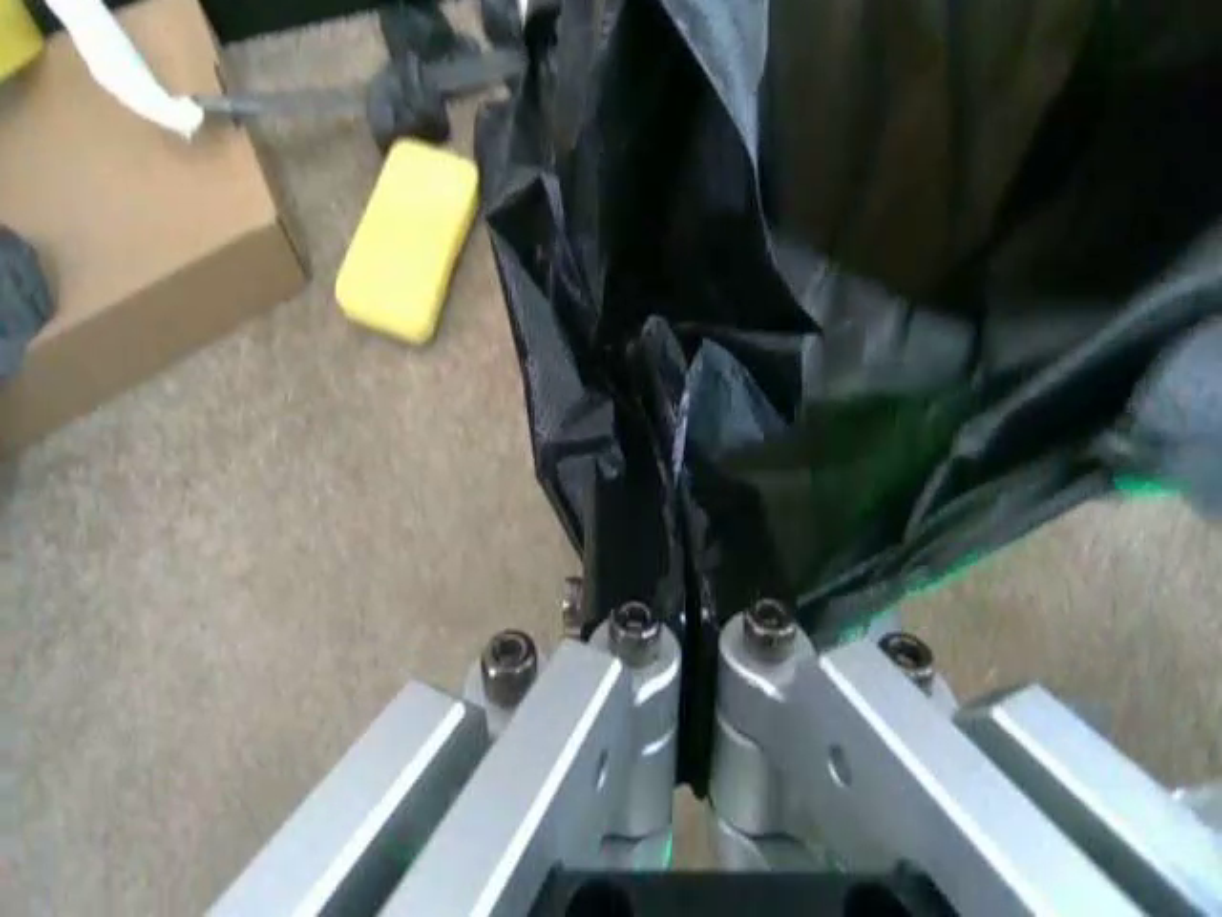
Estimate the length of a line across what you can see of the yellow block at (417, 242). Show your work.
Actual size ≈ 7.7 cm
Edge pixels: (360, 222), (457, 256)
Size in pixels = √((457 - 360)² + (256 - 222)²) = 103 px
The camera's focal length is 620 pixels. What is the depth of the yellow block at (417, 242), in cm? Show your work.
Distance = focal length · actual size / size in pixels = 620 · 7.7 / 103 = 46.3 cm
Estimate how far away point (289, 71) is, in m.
0.539
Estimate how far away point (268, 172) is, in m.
0.472
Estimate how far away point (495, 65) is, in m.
0.537
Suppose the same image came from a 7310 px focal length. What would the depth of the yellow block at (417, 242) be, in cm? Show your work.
Distance = focal length · actual size / size in pixels = 7310 · 7.7 / 103 = 546.5 cm
